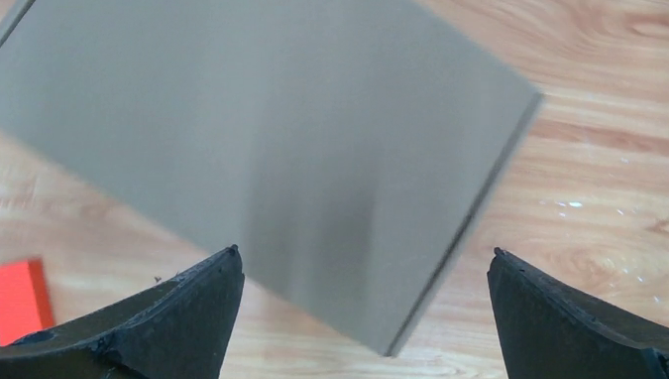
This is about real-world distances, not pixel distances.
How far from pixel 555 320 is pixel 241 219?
0.171 meters

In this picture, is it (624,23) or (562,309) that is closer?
(562,309)

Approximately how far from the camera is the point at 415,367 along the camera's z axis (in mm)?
293

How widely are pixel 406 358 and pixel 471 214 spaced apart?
0.120 meters

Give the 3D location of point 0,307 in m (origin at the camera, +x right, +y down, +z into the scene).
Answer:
(-0.199, 0.070, 0.267)

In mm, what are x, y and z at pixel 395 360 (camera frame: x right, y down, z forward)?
(43, 120, 292)

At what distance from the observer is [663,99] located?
0.318m

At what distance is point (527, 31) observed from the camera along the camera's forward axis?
0.314 metres

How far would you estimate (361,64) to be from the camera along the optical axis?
9.62 inches

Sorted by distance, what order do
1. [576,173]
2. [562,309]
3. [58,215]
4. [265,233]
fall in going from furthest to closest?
1. [576,173]
2. [58,215]
3. [265,233]
4. [562,309]

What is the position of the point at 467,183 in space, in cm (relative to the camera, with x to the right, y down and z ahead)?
(7.6, -0.4, 24.1)

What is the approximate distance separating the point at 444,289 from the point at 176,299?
9.17 inches

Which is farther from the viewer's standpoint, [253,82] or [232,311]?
[253,82]

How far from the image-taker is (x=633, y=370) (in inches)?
2.54

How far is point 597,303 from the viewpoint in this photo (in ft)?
0.307

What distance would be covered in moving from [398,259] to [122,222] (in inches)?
7.11

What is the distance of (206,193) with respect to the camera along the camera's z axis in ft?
0.760

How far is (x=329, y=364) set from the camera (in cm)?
28.9

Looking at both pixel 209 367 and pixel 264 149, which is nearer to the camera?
pixel 209 367

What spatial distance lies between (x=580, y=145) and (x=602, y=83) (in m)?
0.052

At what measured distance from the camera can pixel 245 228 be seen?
9.08 inches

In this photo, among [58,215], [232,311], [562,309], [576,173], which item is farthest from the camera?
[576,173]

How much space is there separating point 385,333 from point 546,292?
0.146 metres
